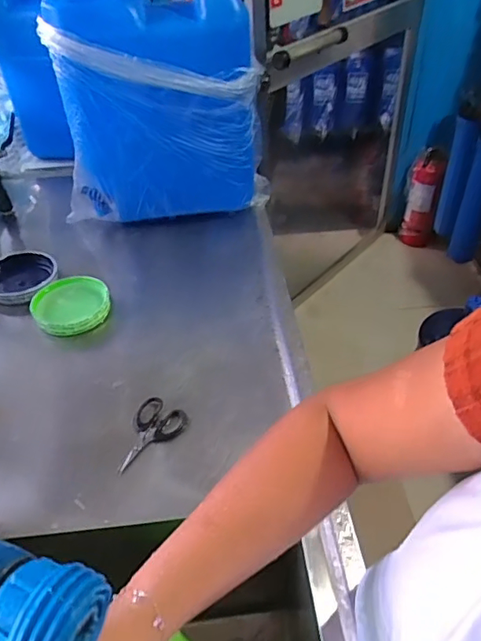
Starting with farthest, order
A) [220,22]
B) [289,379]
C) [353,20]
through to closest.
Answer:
[353,20] > [220,22] > [289,379]

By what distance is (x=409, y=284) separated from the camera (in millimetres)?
2152

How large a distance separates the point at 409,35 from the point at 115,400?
1.946m

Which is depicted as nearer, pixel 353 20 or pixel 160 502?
pixel 160 502

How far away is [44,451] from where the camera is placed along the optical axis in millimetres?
661

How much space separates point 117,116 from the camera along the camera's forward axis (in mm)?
849

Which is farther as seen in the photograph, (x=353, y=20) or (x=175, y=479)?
(x=353, y=20)

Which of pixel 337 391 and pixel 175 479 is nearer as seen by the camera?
pixel 337 391

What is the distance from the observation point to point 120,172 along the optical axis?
937mm

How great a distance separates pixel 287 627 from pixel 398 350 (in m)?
1.513

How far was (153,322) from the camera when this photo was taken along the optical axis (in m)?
0.850

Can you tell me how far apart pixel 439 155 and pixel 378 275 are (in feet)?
1.953

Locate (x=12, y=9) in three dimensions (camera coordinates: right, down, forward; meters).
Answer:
(-0.488, -0.668, 1.082)

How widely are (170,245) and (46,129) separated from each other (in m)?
0.508

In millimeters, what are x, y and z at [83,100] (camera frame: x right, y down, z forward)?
(-257, -361, 828)

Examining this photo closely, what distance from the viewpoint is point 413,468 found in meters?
0.356

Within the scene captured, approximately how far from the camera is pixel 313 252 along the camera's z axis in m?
2.339

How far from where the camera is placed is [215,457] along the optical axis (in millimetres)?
646

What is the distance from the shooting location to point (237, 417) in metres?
0.692

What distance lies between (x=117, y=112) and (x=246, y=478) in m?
0.694

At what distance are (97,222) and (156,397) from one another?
48.2 centimetres

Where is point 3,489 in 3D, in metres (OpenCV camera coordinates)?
(-0.293, 0.209, 0.633)

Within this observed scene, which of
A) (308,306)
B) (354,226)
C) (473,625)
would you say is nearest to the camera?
(473,625)
